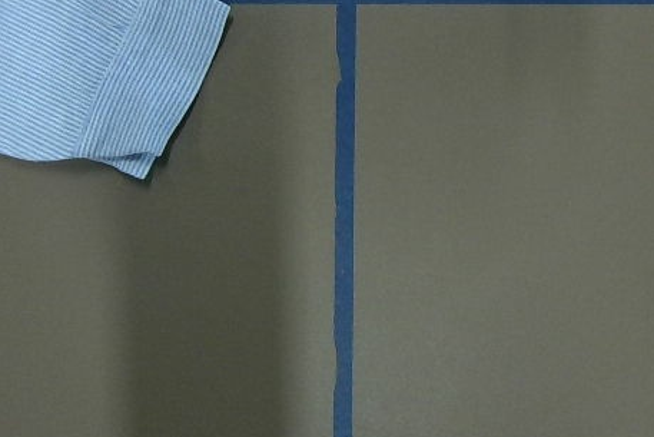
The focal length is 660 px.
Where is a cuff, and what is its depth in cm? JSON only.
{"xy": [159, 66], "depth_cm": 33.6}
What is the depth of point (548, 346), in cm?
34.2
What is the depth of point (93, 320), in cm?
34.7
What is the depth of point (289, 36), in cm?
33.7
